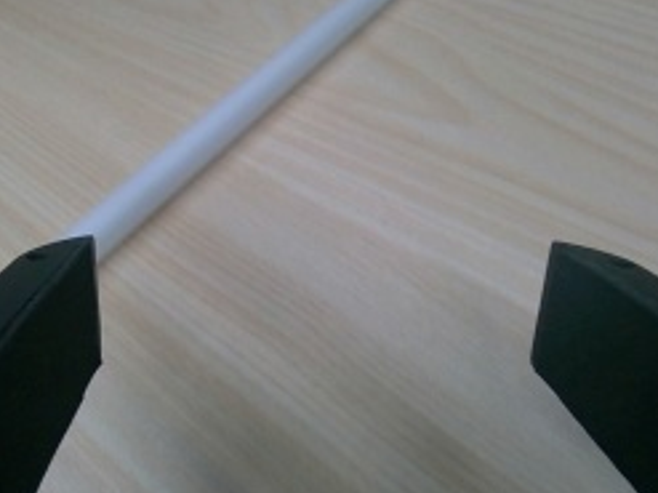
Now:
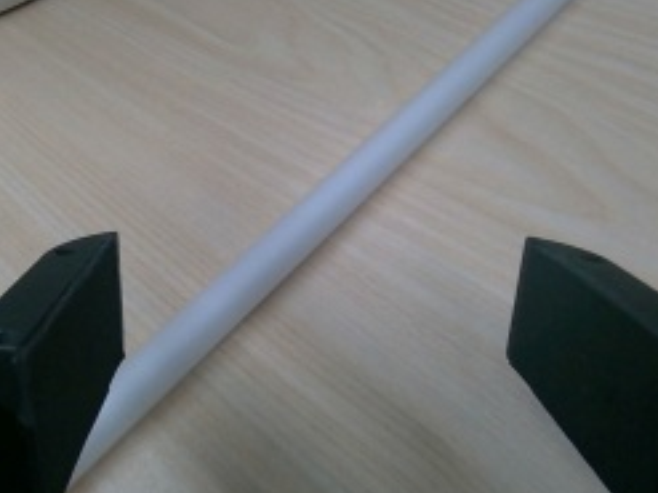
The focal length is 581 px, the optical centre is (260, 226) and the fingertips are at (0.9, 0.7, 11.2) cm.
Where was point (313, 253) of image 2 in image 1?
[212, 165]
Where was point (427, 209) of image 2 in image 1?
[313, 122]
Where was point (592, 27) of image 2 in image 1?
out of view
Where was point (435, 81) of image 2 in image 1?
[325, 16]
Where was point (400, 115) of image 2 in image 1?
[291, 44]
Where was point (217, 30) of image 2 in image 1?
out of view
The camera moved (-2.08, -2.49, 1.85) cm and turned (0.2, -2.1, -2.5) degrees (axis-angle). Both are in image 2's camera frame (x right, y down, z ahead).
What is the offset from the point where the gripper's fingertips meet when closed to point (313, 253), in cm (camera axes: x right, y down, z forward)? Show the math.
In image 1: (212, 165)
Lens distortion: small
With the camera's turn undone = (212, 165) rotated by (-0.2, 2.1, 2.5) degrees = (236, 166)
Shift in y = 166 - 253 = -87 px
Pixels from centre = 166 - 226 = -60 px
Depth = (focal length · move down - pixels from centre · move ahead) / shift = (581 · (-2.49) - (-60) · 1.85) / (-87) = (-1446.69 - (-111)) / (-87) = -1335.69 / (-87) = 15.4 cm
Right of the camera = (x - centre x) · depth / focal length = (313 - 260) · 15.4 / 581 = 1.4 cm
Down from the camera = (y - centre y) · depth / focal length = (253 - 226) · 15.4 / 581 = 0.7 cm
From the fingertips = (right, down, depth) - fingertips = (1.4, 0.7, 15.4) - (0.9, 0.7, 11.2) = (0.5, 0.0, 4.2) cm
If I closed now, would that point be between the fingertips? no
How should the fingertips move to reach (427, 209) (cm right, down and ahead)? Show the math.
In image 1: (313, 122)
Lens distortion: small
With the camera's turn undone = (313, 122) rotated by (-0.2, 2.1, 2.5) degrees = (339, 127)
Shift in x = 339 - 427 = -88 px
Pixels from centre = 339 - 260 = 79 px
Depth = (focal length · move right - pixels from centre · move ahead) / shift = (581 · (-2.08) - 79 · 1.85) / (-88) = (-1208.48 - 146.15) / (-88) = -1354.63 / (-88) = 15.4 cm
Right of the camera = (x - centre x) · depth / focal length = (427 - 260) · 15.4 / 581 = 4.4 cm
Down from the camera = (y - centre y) · depth / focal length = (209 - 226) · 15.4 / 581 = -0.5 cm
From the fingertips = (right, down, depth) - fingertips = (4.4, -0.5, 15.4) - (0.9, 0.7, 11.2) = (3.5, -1.2, 4.2) cm
If I closed now, would that point be between the fingertips? no
